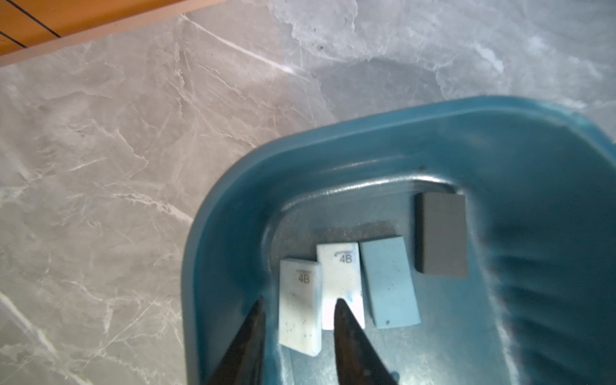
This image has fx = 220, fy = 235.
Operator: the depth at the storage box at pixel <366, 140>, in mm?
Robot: 88 millimetres.
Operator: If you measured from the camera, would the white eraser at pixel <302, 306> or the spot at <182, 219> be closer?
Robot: The white eraser at pixel <302, 306>.
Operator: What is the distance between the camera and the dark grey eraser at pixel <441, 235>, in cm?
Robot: 12.3 centimetres.
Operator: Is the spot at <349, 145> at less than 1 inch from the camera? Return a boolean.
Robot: False
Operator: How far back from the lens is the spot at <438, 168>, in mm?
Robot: 127 millimetres.
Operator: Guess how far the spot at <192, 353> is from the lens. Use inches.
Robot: 2.9 inches.
